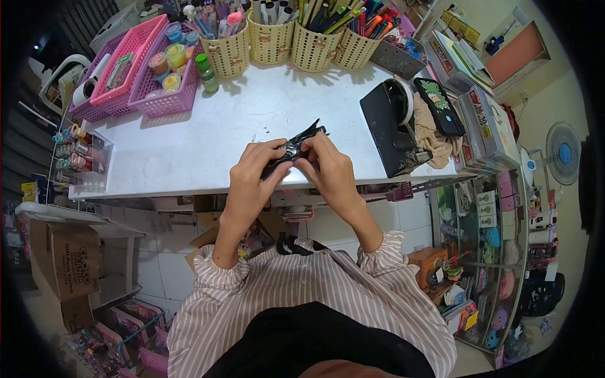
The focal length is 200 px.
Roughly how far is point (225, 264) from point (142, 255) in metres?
1.38

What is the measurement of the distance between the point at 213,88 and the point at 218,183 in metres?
0.18

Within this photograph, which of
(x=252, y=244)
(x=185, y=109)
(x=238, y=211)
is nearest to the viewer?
(x=238, y=211)

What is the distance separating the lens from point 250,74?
12.64 inches

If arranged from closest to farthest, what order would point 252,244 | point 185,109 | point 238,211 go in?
point 238,211 → point 185,109 → point 252,244

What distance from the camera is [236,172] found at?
0.23 metres

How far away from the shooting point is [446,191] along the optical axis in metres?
1.28

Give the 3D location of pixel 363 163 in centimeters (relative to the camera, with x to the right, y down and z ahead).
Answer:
(10.9, -3.6, 31.3)

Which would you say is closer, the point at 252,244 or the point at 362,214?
the point at 362,214

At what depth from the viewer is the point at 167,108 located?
26.3cm

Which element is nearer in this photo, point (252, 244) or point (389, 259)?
point (389, 259)

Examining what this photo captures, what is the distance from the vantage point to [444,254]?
123.7cm

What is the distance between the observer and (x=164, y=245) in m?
1.12

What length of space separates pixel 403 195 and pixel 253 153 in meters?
0.80

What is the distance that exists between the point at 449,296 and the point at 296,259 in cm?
131.5

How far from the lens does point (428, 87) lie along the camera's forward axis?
0.33 metres

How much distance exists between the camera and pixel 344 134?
1.051 ft

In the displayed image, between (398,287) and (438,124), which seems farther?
(438,124)

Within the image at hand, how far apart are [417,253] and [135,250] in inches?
88.45

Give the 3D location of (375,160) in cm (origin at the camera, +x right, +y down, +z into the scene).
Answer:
(13.4, -4.2, 31.9)

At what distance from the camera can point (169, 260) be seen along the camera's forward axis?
1.13 metres

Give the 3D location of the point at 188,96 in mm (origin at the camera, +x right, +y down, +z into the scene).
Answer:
(-186, -149, 266)

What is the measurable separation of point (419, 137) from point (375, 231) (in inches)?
8.11
